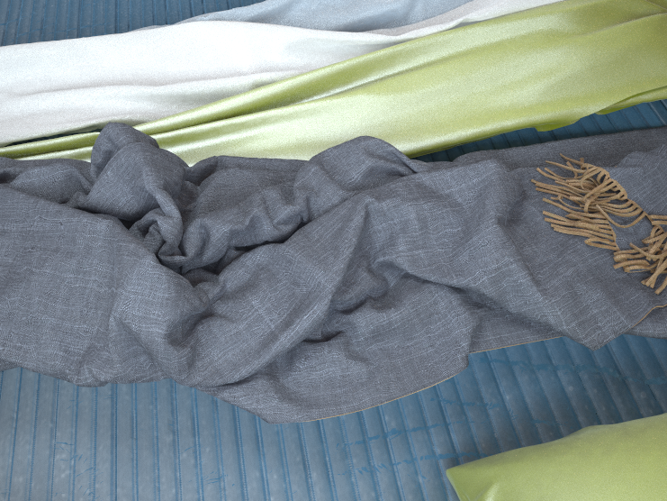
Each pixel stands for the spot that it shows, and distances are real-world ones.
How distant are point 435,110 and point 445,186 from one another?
22 centimetres

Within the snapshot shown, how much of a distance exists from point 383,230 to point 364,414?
0.24 m

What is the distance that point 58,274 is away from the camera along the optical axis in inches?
40.8

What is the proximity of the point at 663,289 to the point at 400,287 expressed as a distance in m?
0.35

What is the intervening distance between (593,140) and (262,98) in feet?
1.80

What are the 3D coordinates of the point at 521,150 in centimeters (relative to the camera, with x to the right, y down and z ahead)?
(30, -16, 127)

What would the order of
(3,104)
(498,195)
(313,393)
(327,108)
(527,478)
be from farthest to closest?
(3,104), (327,108), (498,195), (313,393), (527,478)

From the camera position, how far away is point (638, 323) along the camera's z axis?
106 centimetres

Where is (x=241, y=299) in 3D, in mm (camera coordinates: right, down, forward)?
(-117, 60, 1034)

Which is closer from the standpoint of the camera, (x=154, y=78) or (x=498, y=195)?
(x=498, y=195)

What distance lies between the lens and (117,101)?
1.38 meters

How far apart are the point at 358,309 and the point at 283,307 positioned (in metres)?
0.10

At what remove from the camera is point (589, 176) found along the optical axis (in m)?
1.16

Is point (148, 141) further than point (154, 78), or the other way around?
point (154, 78)

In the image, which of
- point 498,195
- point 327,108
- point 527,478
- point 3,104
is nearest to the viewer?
point 527,478

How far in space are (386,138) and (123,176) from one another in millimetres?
422

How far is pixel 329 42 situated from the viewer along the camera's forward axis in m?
1.40

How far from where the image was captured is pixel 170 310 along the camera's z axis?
0.95m

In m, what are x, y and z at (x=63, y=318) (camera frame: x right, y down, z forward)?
(-0.34, 0.08, 1.01)

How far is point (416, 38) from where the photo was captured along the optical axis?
1394 mm

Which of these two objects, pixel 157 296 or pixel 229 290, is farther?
pixel 229 290

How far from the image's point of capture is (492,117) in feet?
4.17

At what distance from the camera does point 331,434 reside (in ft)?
3.52
